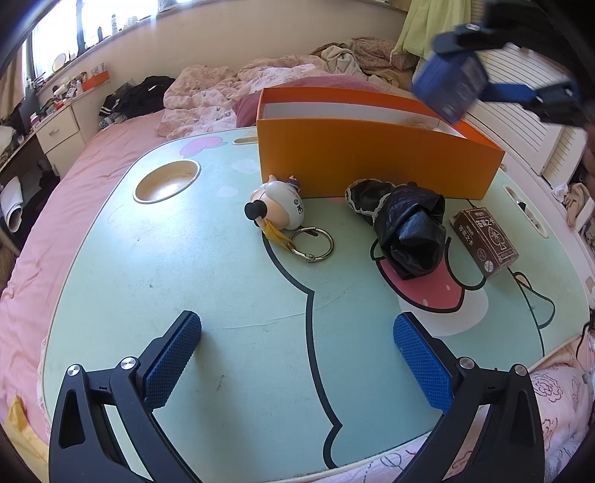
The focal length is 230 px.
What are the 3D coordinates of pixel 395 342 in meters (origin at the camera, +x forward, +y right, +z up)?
(0.109, 0.054, -0.050)

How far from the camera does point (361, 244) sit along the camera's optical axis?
5.98 inches

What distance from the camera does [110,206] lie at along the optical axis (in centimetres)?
18.7

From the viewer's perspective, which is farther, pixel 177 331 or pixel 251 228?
pixel 251 228

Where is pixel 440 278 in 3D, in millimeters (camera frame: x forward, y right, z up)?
(133, 99, -19)

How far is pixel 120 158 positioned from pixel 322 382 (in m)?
0.887

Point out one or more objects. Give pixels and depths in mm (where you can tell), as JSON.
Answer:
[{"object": "orange box", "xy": [372, 164], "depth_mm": 160}, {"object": "brown card box", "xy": [483, 238], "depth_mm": 131}, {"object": "lap table", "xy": [208, 275], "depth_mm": 137}, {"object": "key ring", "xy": [279, 212]}, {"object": "crumpled black bag", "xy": [409, 230], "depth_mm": 99}]

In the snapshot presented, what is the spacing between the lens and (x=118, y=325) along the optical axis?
0.364ft

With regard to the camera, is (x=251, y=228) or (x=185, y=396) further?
(x=251, y=228)

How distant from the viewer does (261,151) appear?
5.81 inches

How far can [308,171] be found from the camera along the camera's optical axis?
0.164 meters

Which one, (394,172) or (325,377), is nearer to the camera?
(325,377)

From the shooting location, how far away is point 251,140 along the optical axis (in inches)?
10.17

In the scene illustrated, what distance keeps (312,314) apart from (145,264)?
122 millimetres

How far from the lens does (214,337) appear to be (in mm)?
112

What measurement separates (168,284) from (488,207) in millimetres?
312

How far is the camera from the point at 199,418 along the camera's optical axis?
84 millimetres

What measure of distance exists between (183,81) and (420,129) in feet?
3.693
